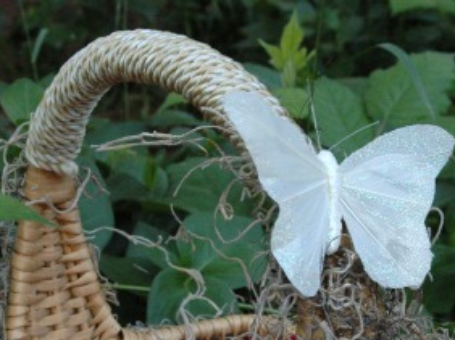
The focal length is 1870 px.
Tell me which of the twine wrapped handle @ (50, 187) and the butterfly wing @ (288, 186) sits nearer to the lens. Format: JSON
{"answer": "butterfly wing"}
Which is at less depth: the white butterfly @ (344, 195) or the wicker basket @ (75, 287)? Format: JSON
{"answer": "white butterfly"}
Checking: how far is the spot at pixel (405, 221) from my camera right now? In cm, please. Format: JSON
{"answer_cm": 62.6}
